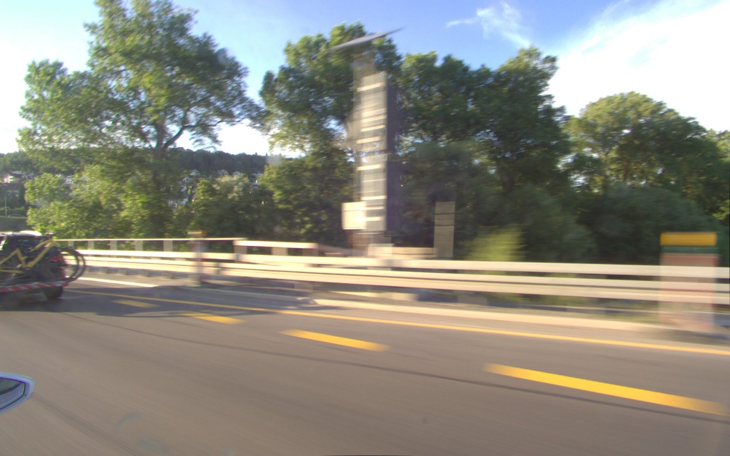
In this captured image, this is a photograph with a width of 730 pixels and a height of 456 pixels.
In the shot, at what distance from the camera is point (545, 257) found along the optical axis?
38.5 m

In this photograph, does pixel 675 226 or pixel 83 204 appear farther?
pixel 675 226

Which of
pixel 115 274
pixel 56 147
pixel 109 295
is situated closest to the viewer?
pixel 109 295

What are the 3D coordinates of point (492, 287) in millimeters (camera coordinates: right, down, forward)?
(2376, 942, 6999)

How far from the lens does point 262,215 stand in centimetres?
3765

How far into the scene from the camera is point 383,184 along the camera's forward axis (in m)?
8.60

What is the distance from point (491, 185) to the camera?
39916 mm

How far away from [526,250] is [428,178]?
14.1 m

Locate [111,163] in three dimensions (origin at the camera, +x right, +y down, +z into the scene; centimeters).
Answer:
(-2501, -677, 3679)

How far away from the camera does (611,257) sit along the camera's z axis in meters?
52.0

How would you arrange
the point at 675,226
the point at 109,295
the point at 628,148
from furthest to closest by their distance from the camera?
the point at 628,148 → the point at 675,226 → the point at 109,295

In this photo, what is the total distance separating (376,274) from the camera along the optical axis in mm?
7898

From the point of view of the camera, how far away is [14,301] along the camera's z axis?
847cm

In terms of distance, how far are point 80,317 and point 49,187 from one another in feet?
128

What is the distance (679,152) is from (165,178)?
290 feet

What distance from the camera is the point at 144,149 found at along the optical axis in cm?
3766

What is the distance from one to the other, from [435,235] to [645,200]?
109ft

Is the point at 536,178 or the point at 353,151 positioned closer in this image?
the point at 353,151

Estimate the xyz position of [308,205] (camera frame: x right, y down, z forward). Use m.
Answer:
(-6.10, -3.02, 39.64)

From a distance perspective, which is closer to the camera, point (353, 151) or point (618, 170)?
point (353, 151)

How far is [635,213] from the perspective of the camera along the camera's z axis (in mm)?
50629

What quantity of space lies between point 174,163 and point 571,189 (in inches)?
1880

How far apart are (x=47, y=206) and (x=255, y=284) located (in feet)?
130
